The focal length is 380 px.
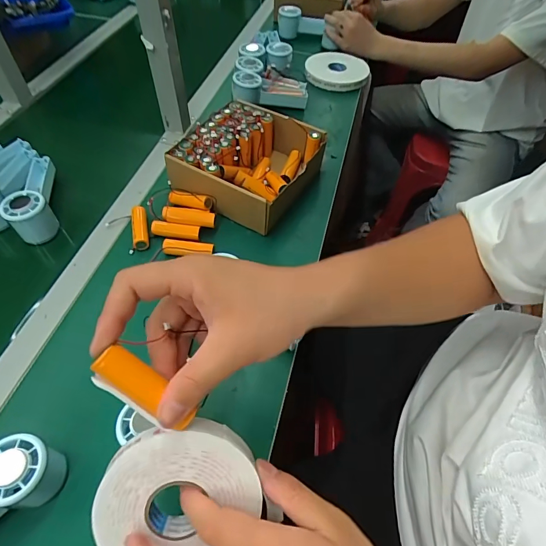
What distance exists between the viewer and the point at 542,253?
313 millimetres

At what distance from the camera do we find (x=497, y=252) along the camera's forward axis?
33.1cm

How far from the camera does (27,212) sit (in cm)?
51.3

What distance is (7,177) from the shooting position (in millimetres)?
629

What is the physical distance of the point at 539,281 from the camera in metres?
0.328

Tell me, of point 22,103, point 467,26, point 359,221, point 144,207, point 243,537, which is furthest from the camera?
point 359,221

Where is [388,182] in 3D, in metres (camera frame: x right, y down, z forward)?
(0.473, -0.371, 1.537)

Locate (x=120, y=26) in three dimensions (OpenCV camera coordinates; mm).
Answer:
(-331, -532, 814)

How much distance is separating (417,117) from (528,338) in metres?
1.087

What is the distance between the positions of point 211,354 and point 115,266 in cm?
35.3

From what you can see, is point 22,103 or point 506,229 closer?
point 506,229

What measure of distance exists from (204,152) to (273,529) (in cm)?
48.7

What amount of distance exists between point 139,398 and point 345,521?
0.159m

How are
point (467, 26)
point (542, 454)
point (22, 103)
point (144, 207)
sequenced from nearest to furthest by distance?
1. point (542, 454)
2. point (144, 207)
3. point (22, 103)
4. point (467, 26)

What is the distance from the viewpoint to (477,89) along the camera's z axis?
1.038m

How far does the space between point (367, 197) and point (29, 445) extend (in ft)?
4.818

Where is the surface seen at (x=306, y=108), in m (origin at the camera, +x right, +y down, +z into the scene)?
(0.071, -0.342, 0.783)

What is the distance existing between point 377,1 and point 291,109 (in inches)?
18.37

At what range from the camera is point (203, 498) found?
0.249 meters

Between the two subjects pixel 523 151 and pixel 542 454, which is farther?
pixel 523 151

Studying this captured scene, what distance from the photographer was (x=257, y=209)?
537 mm

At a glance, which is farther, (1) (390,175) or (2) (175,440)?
(1) (390,175)

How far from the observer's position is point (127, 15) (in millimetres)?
778
